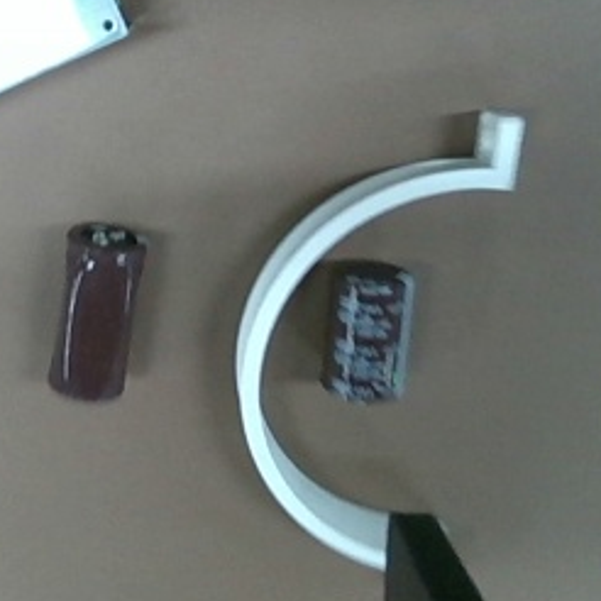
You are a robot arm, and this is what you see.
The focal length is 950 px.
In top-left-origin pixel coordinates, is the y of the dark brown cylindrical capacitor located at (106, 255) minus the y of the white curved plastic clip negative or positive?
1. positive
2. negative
2. negative
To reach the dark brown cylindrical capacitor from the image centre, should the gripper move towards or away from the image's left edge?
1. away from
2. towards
2. towards
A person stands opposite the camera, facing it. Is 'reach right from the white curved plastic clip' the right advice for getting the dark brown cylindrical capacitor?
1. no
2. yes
2. yes
